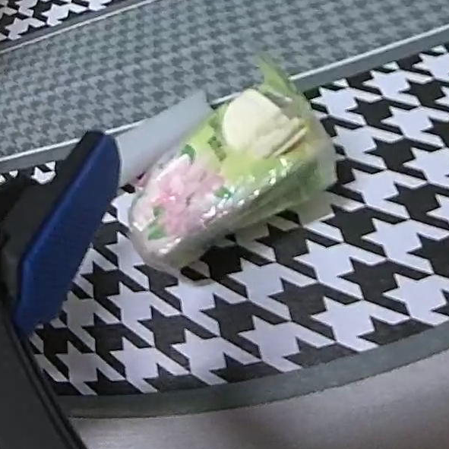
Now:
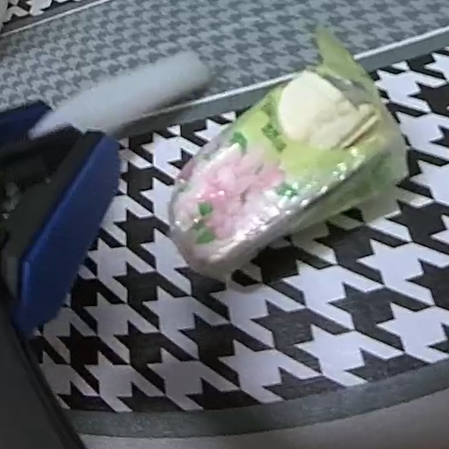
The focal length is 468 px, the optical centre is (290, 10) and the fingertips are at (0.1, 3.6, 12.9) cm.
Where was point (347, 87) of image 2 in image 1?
[285, 104]
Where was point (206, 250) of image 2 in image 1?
[155, 245]
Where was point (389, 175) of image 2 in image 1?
[318, 182]
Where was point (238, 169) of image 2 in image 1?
[186, 177]
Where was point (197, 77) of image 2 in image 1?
[158, 95]
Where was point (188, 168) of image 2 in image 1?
[146, 177]
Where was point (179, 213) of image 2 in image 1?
[137, 216]
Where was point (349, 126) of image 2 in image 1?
[282, 138]
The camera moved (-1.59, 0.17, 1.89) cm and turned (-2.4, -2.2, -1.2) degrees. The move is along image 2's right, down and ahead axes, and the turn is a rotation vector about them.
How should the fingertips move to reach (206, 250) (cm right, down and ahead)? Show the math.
Match in image 1: (155, 245)
Lens distortion: too large to triangulate
Estimated depth ~ 11.8 cm
Right of the camera ~ -2.4 cm
Down from the camera ~ 6.8 cm
Offset = (right, down, depth) - fingertips = (-2.4, 6.8, 11.8) - (0.1, 3.6, 12.9) = (-2.5, 3.2, -1.1) cm
Would the fingertips close on that exact spot? no
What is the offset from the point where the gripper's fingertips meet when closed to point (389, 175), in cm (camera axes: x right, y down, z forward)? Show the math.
Match in image 1: (318, 182)
Lens distortion: too large to triangulate
Estimated depth ~ 13.2 cm
Right of the camera ~ 3.0 cm
Down from the camera ~ 5.0 cm
Offset = (right, down, depth) - fingertips = (3.0, 5.0, 13.2) - (0.1, 3.6, 12.9) = (2.9, 1.4, 0.3) cm
Would the fingertips close on that exact spot? maybe
